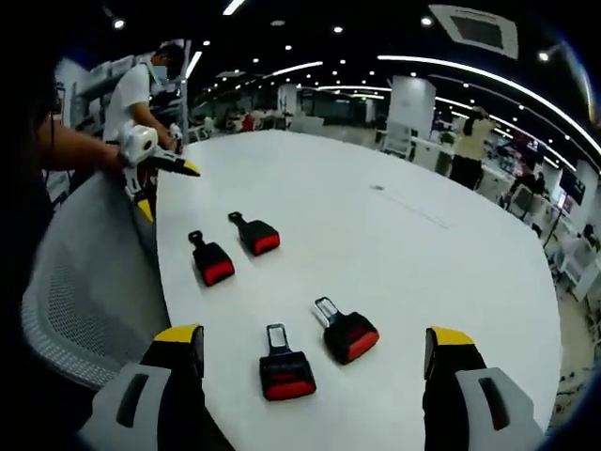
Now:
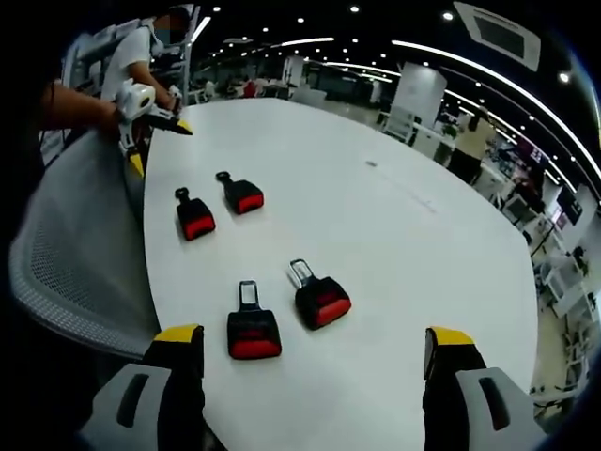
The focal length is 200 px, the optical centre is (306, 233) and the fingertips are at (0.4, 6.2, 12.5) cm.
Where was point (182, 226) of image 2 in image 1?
[200, 272]
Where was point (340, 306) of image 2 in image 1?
[369, 339]
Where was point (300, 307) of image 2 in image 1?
[330, 345]
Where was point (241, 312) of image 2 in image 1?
[272, 356]
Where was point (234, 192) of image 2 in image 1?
[249, 233]
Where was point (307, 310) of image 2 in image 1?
[337, 347]
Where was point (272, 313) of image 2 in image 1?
[303, 354]
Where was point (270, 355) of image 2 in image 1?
[305, 394]
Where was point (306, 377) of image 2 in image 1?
[342, 411]
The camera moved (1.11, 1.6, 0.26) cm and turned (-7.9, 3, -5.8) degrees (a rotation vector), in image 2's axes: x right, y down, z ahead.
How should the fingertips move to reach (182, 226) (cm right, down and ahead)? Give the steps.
Same point in image 1: (200, 272)
Lens distortion: too large to triangulate
Depth by eye ≈ 25.2 cm
Right of the camera ≈ -18.2 cm
Down from the camera ≈ -0.9 cm
From the fingertips = (right, down, depth) - fingertips = (-18.2, -0.9, 25.2) - (0.4, 6.2, 12.5) = (-18.6, -7.1, 12.7) cm
Would closing now pinch that exact spot? no
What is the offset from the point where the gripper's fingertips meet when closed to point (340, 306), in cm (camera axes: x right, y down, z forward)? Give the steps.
Same point in image 1: (369, 339)
Lens distortion: too large to triangulate
Depth by eye ≈ 20.7 cm
Right of the camera ≈ 3.7 cm
Down from the camera ≈ 8.1 cm
From the fingertips = (right, down, depth) - fingertips = (3.7, 8.1, 20.7) - (0.4, 6.2, 12.5) = (3.3, 1.9, 8.2) cm
Would closing now pinch that exact spot? no
